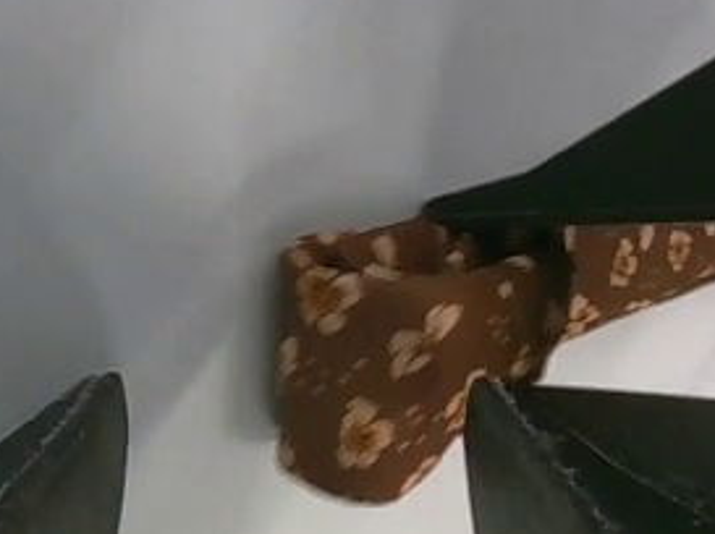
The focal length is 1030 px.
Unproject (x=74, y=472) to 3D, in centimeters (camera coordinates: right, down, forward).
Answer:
(-3.3, 2.4, 11.2)

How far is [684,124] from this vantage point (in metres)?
0.150

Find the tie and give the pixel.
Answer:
(386, 359)

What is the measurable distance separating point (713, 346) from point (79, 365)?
0.211 metres

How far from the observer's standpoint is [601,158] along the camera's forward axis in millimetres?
158

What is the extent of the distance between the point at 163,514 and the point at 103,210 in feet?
0.163

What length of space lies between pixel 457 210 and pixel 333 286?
2.9 cm

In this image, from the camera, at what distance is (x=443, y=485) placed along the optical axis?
0.693 feet

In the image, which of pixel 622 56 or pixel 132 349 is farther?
pixel 622 56

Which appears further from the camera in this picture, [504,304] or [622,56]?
[622,56]

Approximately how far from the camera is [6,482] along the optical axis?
99 millimetres

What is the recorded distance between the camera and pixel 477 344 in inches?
6.68

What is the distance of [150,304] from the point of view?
15.1 centimetres

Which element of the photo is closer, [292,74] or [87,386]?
[87,386]

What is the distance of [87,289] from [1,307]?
0.014m

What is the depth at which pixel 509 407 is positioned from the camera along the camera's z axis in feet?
0.456

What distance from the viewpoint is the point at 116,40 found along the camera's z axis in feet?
0.477

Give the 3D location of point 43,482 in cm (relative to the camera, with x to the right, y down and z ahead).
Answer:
(-3.3, 2.2, 10.1)
